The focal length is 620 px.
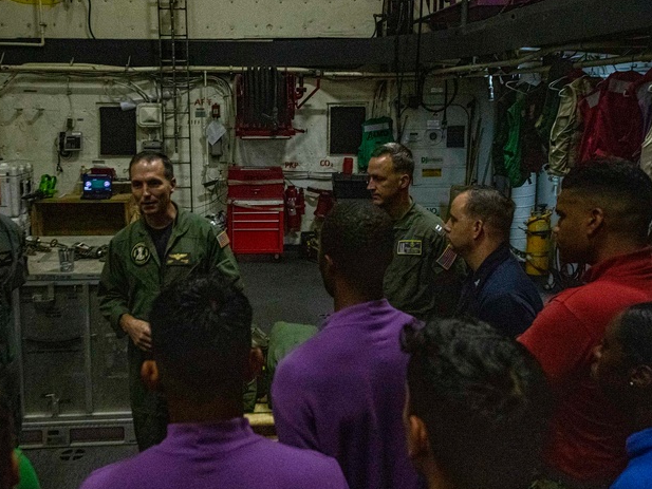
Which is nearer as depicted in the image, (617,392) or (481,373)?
(481,373)

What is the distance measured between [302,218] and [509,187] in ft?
10.9

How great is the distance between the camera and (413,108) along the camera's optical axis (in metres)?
9.70

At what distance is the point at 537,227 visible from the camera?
852cm

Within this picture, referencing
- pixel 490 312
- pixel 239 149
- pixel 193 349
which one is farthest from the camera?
pixel 239 149

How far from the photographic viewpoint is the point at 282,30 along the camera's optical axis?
970 cm

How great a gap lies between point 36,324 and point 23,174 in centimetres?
404

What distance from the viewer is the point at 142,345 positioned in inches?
117

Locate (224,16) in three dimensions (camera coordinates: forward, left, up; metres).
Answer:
(9.52, 1.61, 3.63)

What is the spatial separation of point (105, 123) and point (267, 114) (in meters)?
2.54

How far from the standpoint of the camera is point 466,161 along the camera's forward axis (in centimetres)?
1007

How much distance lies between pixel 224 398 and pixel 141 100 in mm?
8789

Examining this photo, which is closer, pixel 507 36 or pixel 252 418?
pixel 252 418

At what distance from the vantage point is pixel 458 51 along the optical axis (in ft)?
22.4

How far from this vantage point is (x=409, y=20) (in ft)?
30.0

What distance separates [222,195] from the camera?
9967 millimetres

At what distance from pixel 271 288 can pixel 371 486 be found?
660cm

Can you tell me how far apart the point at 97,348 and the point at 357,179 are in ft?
18.6

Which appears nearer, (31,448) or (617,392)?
(617,392)

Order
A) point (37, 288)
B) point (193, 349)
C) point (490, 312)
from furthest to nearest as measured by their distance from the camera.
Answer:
point (37, 288) → point (490, 312) → point (193, 349)

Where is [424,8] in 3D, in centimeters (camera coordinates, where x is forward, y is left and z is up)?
(1025, -164, 395)

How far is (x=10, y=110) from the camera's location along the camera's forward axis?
8.98 meters

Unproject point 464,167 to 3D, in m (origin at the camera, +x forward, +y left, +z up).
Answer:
(10.11, -2.23, 1.26)
